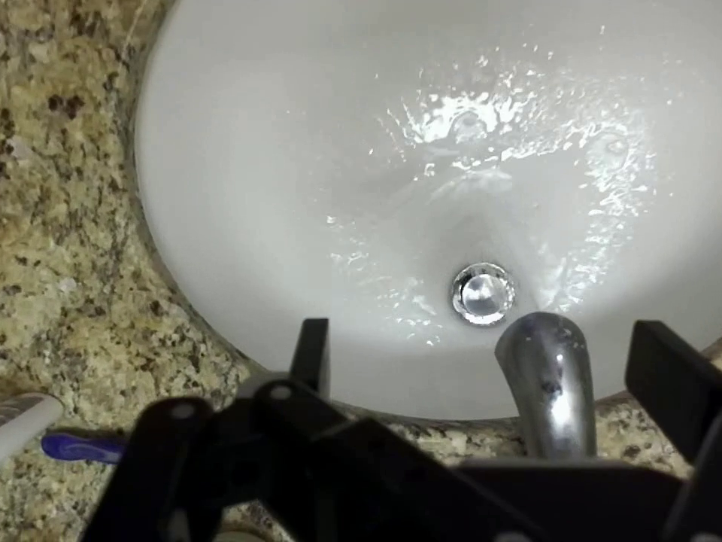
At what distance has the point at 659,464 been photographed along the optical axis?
311mm

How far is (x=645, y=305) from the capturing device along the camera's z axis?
0.31m

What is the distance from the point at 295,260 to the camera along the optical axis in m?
0.33

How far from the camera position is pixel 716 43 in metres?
0.28

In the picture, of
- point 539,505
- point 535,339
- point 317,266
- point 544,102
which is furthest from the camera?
point 317,266

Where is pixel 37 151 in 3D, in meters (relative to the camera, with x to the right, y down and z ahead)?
(-0.185, -0.068, 0.322)

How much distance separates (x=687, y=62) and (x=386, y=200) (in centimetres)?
17.5

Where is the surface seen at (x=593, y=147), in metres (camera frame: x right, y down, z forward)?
(0.127, -0.068, 0.299)

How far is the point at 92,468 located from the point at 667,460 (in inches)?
13.42

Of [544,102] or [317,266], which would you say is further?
[317,266]

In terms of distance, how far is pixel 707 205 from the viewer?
0.30m

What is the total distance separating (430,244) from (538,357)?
100 mm

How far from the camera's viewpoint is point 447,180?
0.31 meters

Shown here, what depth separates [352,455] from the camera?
89 mm

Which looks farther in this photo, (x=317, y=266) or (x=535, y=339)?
(x=317, y=266)

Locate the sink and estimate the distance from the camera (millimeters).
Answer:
[237,189], 329 millimeters

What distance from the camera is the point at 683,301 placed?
1.015 feet

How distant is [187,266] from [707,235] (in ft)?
0.99
